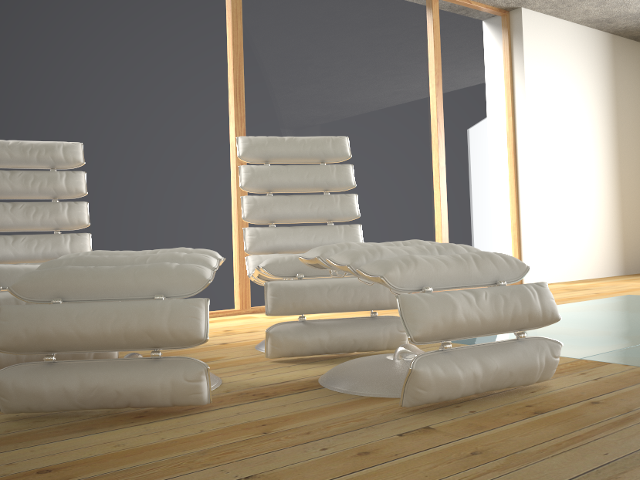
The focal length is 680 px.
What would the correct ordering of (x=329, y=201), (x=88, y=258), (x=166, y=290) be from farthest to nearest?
(x=329, y=201)
(x=88, y=258)
(x=166, y=290)

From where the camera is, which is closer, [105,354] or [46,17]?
[105,354]

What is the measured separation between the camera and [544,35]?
6.18m

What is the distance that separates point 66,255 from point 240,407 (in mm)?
828

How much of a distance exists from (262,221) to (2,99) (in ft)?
5.03

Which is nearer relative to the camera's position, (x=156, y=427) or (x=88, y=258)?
(x=156, y=427)

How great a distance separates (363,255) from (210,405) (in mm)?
602

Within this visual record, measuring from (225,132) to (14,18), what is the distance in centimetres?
135

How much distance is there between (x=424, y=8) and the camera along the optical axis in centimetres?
543

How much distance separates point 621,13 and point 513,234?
7.61 ft

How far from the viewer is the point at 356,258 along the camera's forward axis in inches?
77.6

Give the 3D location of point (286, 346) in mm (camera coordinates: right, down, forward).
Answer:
(-122, 389, 2529)

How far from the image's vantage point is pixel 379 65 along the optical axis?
16.8ft

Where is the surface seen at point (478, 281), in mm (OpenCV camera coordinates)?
(459, 119, 1993)

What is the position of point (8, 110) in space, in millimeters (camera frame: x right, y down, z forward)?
(-1609, -669, 3505)

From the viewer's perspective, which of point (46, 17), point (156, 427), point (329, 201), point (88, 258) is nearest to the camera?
point (156, 427)

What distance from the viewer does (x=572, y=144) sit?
6.41 meters

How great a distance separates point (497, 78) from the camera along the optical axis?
599cm

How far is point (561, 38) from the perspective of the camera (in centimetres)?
635

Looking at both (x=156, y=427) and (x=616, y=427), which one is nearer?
(x=616, y=427)

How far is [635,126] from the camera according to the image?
281 inches

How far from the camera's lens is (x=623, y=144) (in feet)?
22.9

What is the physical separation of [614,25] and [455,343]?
507 centimetres
